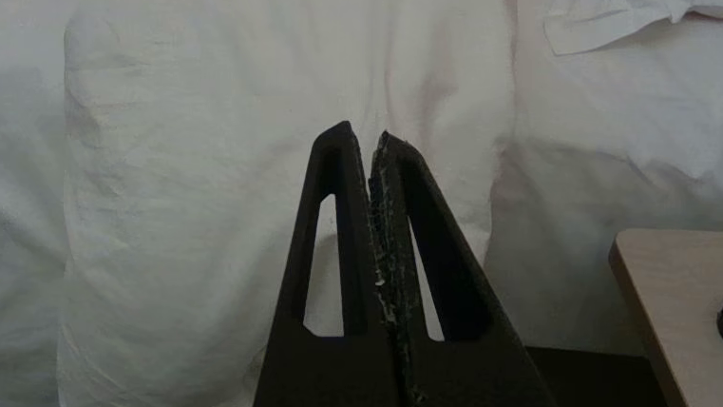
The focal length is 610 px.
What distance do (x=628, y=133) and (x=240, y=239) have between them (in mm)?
300

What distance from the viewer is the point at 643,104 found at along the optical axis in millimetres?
485

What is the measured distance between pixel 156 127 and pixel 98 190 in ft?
0.202

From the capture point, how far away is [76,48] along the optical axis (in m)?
0.419

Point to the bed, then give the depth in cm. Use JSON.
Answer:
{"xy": [712, 131], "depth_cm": 47.6}

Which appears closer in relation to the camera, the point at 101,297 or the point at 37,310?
the point at 101,297

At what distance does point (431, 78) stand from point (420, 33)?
3.5cm

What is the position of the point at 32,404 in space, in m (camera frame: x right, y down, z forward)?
(-0.308, 0.188, 0.564)

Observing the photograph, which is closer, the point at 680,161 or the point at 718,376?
the point at 718,376

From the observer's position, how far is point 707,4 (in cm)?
52.9

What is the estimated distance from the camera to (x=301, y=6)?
1.391 ft

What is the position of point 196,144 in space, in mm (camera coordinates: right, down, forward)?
(-109, -39, 398)

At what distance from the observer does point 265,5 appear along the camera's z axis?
0.428 metres

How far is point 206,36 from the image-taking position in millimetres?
418

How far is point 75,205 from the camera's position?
1.387 feet

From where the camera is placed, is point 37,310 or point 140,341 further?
point 37,310

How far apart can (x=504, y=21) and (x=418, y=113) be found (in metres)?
0.099

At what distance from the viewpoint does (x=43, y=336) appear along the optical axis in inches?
20.58
